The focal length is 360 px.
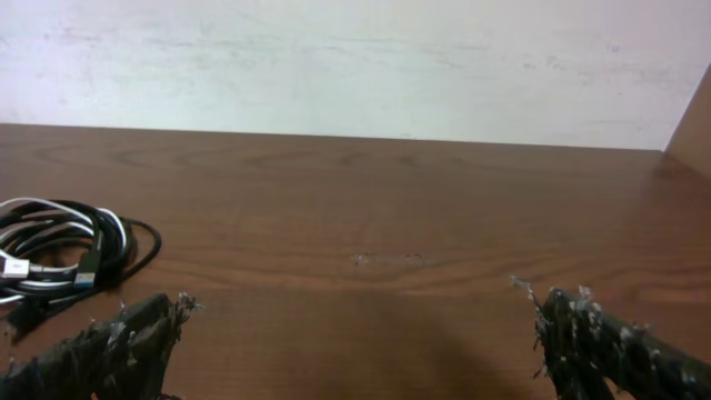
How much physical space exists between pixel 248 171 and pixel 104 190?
176 millimetres

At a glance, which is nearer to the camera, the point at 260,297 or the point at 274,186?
the point at 260,297

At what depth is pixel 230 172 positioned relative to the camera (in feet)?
1.624

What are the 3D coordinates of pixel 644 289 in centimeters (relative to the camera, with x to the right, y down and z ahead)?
(27.9, 8.7, 33.9)

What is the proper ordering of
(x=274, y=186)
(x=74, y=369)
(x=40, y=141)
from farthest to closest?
1. (x=40, y=141)
2. (x=274, y=186)
3. (x=74, y=369)

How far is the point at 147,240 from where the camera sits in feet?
1.218

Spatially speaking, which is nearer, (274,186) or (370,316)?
(370,316)

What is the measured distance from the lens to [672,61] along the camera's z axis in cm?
55.3

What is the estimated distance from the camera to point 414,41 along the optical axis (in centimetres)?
53.8

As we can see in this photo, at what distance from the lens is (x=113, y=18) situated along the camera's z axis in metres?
0.518

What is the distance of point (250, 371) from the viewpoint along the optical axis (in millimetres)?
256

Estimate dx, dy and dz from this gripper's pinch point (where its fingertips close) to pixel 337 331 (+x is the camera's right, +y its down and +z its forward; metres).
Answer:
(-0.012, 0.072, 0.193)

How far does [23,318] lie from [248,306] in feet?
0.549

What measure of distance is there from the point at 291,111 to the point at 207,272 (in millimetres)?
334

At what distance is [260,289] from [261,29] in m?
0.392

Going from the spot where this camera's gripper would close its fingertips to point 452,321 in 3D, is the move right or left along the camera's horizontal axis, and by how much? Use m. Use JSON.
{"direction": "right", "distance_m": 0.084}

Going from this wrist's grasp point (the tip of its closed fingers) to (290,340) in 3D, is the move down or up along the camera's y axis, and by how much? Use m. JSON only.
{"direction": "down", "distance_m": 0.076}

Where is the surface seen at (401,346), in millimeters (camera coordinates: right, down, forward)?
(38, 115, 279)

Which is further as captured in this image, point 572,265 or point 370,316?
point 572,265

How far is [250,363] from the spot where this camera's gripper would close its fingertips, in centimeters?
20.1

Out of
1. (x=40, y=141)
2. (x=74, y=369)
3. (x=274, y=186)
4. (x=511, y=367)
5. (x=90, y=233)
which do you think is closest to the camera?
(x=74, y=369)

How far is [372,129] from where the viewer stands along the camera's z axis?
0.609 meters

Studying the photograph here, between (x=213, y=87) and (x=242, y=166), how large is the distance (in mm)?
157

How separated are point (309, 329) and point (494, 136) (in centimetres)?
47.8

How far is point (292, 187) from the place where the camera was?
47.1 centimetres

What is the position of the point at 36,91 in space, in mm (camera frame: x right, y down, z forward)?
(-509, -172, 575)

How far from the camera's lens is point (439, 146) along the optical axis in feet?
1.968
